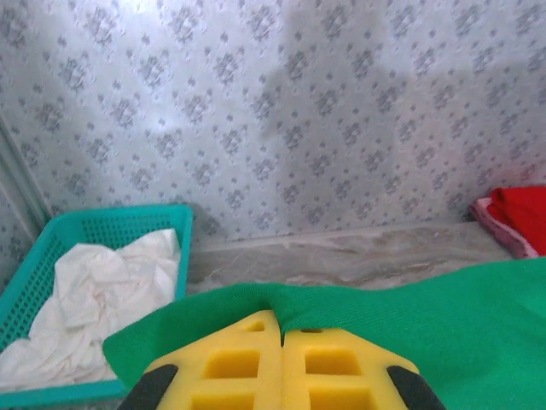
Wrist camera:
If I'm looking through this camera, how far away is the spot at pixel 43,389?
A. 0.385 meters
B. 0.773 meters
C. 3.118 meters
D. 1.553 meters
A. 0.385 meters
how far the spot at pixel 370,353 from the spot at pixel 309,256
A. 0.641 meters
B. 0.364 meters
A. 0.641 meters
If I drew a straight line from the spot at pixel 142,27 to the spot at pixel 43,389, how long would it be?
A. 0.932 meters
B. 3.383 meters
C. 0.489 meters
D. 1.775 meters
C. 0.489 meters
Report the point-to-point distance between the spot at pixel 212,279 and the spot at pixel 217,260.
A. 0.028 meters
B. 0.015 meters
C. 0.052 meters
C. 0.052 meters
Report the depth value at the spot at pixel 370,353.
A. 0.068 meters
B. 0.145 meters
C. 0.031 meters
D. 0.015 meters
A. 0.068 meters
